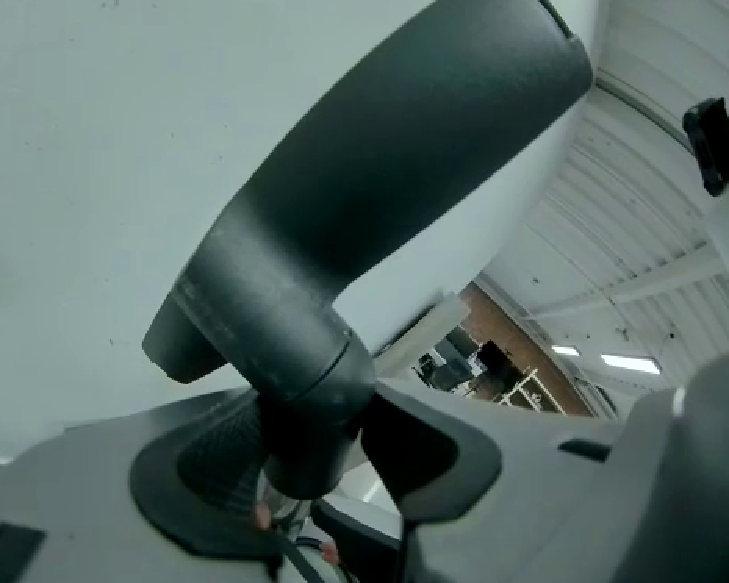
depth at the point at (470, 344)	129.0 inches
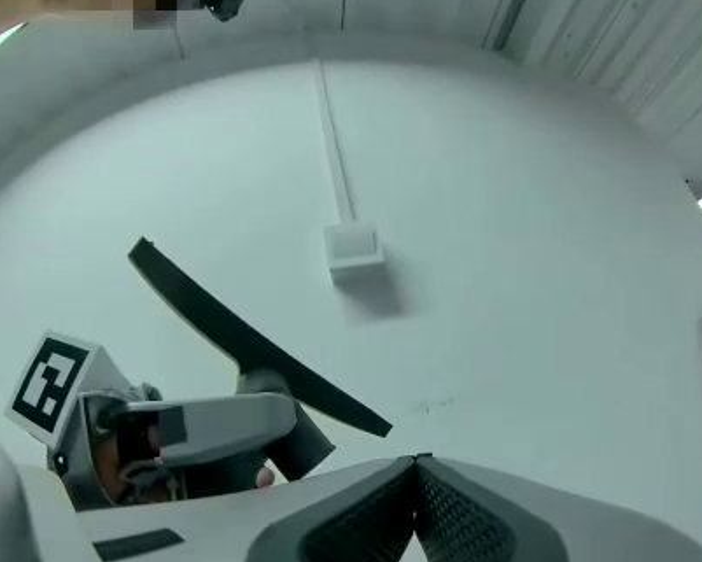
depth at the point at (564, 436)	11.8 inches
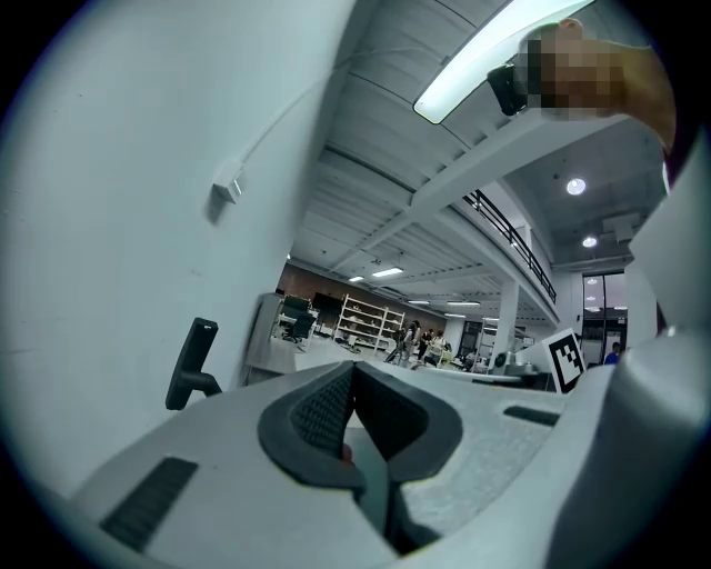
depth at the point at (503, 213)	96.3 inches
